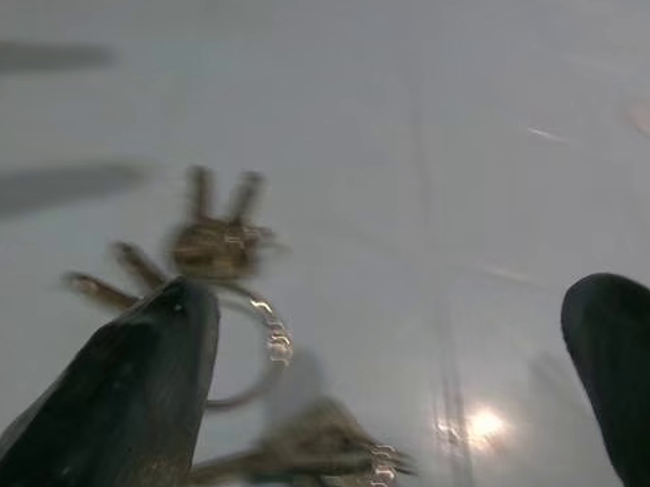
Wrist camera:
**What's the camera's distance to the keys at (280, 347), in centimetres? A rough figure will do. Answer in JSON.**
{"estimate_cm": 16}

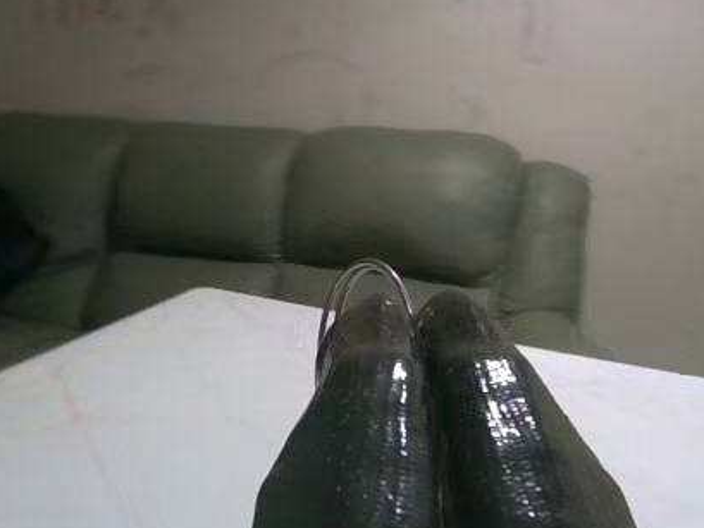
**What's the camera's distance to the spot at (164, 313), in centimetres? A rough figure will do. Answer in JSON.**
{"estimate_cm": 82}

